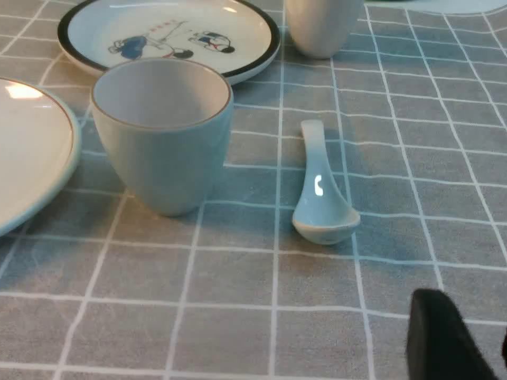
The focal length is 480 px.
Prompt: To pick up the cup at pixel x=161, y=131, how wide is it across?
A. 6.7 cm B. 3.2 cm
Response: A

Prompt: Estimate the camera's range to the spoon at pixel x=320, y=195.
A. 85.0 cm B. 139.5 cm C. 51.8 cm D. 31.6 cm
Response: D

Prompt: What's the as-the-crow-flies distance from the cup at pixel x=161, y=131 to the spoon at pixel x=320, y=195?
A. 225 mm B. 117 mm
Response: B

